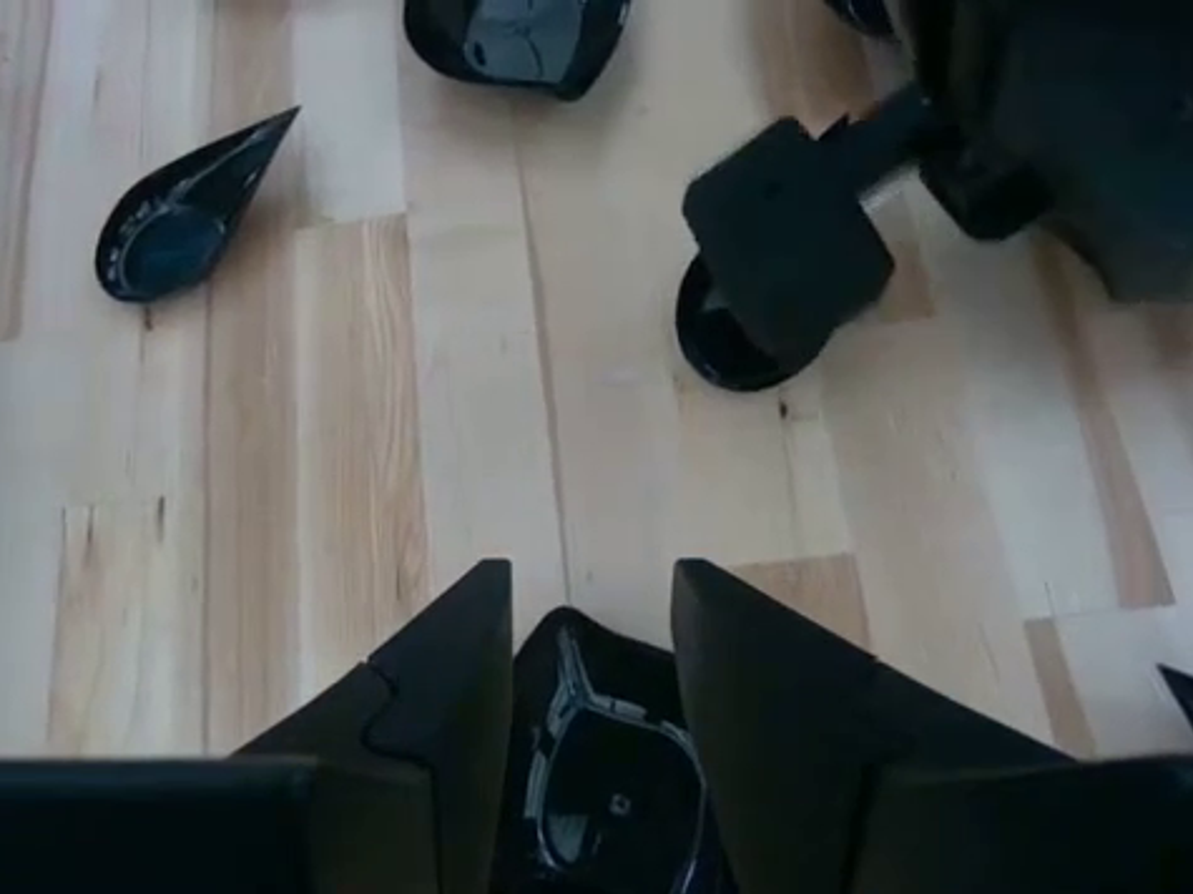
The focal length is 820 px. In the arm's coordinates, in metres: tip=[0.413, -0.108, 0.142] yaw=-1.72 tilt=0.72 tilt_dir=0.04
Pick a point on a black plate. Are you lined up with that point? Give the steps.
Black plate: at (591, 752)
Spot straight below the gripper: (638, 686)
Gap right in the image: about -0.015 m
Gap up in the image: about -0.017 m
Image right, in the arm's axes = (cos(yaw), sin(yaw)) = (cos(-1.72), sin(-1.72)) = (-0.149, -0.989)
Image up, in the arm's axes = (-sin(yaw), cos(yaw)) = (0.989, -0.149)
Move = gap right * image right + gap up * image up = -0.015 * (-0.149, -0.989) + (-0.017) * (0.989, -0.149) = (-0.015, 0.017) m
Target = tip + move = (0.413, -0.108) + (-0.015, 0.017) = (0.398, -0.091) m
Length of the move = sqrt((-0.015)^2 + 0.017^2) = 0.023 m
Lined up (within 0.02 m)? 0.023 >= 0.02, so no
